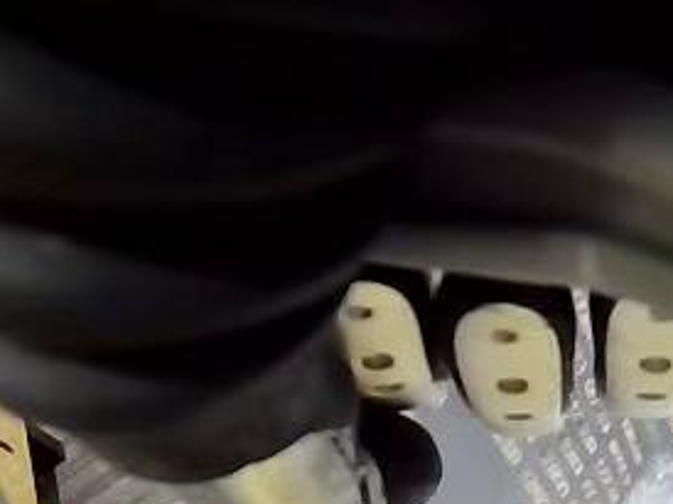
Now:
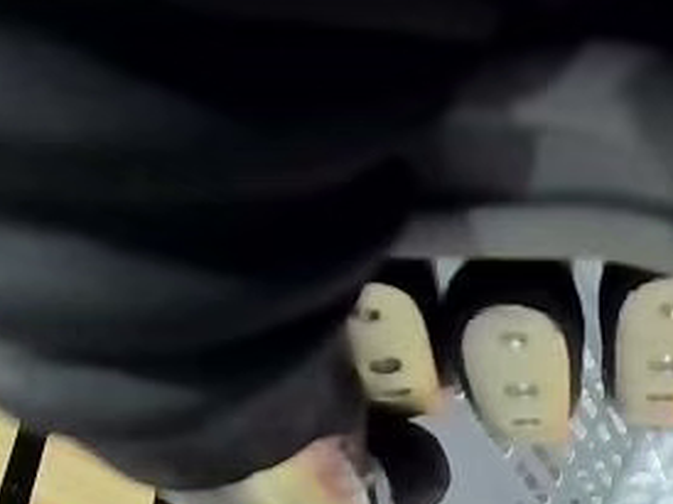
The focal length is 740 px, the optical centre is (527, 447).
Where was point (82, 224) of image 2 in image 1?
on the gripper
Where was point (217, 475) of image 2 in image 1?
on the gripper
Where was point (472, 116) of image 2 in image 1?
on the gripper
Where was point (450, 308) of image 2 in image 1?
on the gripper
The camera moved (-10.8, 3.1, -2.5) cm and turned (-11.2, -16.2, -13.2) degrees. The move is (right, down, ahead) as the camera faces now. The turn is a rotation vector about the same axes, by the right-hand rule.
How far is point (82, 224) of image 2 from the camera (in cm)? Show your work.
Match in image 1: it moves with the camera, so can't triangulate
Depth ≈ 5.4 cm
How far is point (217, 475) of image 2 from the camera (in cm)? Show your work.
Match in image 1: it moves with the camera, so can't triangulate
Depth ≈ 7.9 cm
